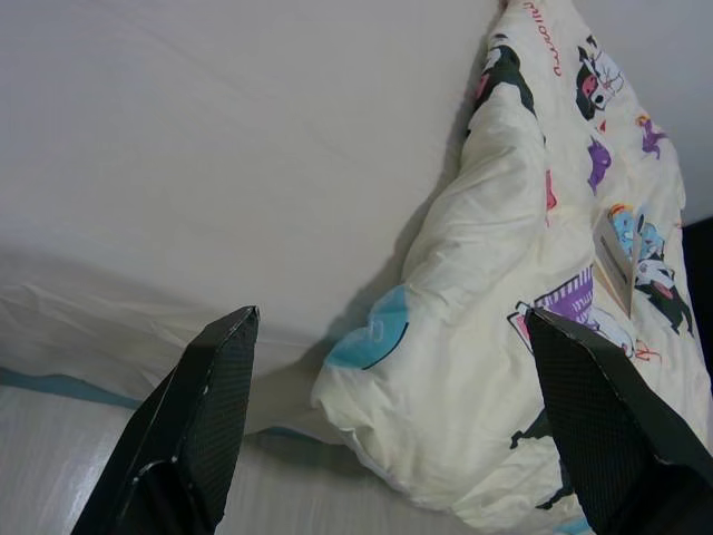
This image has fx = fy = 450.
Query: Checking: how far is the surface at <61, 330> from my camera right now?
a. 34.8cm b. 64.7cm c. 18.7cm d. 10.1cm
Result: a. 34.8cm
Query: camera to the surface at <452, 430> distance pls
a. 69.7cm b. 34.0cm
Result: b. 34.0cm
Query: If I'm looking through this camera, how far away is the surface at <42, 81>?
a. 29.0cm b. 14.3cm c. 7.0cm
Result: a. 29.0cm
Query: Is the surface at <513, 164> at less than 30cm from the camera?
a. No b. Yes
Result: a. No
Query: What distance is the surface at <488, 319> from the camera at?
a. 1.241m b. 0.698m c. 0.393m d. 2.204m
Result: c. 0.393m
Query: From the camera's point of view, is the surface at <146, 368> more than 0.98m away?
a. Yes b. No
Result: b. No
